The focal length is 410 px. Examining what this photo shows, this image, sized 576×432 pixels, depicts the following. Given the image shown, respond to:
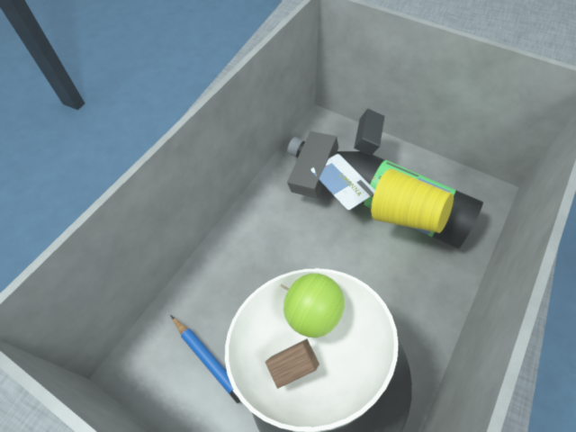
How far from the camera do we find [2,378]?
0.53 meters

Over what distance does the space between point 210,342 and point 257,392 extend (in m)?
0.19

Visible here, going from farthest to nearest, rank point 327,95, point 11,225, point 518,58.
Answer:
1. point 11,225
2. point 327,95
3. point 518,58

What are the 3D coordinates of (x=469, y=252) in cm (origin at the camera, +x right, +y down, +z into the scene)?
(26.9, 5.4, 60.6)

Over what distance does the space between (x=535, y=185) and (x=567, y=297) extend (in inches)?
44.60

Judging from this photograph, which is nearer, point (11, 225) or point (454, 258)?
point (454, 258)

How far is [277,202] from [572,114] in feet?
1.39

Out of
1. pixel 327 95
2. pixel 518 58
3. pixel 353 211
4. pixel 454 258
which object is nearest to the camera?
pixel 518 58

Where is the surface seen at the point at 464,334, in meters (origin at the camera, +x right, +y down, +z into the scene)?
(0.223, 0.149, 0.514)

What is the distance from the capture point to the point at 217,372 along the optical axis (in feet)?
1.67

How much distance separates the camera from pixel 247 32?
228.4 centimetres

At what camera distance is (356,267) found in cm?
59.7

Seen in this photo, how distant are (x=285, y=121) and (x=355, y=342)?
0.42m

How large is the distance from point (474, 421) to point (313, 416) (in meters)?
0.13

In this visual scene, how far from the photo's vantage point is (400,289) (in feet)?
1.90

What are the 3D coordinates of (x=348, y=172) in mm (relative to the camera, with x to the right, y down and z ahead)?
(89, -64, 600)

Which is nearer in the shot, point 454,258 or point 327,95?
point 454,258

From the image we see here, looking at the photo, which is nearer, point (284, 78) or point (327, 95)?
point (284, 78)

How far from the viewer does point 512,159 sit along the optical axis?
63.3cm

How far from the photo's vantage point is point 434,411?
46.9 cm

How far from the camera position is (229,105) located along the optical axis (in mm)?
524

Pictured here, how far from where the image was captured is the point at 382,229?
2.070 feet

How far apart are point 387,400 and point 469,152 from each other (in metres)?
0.43
